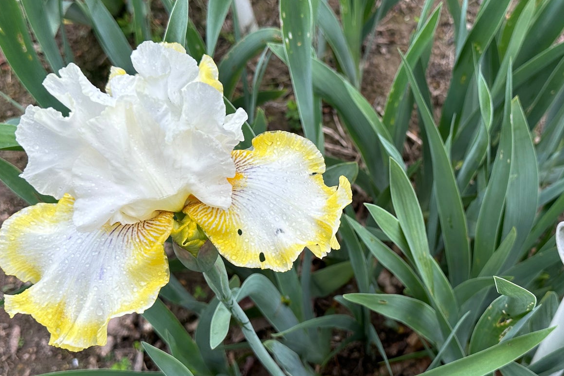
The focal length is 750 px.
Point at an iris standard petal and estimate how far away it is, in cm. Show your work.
Pixel: (133, 140)
Endpoints: (27, 164), (244, 115)
Size in the image = √((244 - 27)² + (164 - 115)²) = 222 px
Physical size ≈ 8.5 cm
Depth = focal length × physical size / size in the image = 750 × 8.5 / 222 = 28.7 cm
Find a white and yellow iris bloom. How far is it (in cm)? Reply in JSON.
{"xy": [148, 187], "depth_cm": 28.6}
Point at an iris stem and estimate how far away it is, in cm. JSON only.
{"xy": [240, 315], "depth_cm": 35.8}
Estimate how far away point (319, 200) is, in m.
0.308
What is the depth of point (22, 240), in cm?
31.1
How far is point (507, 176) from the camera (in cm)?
41.5
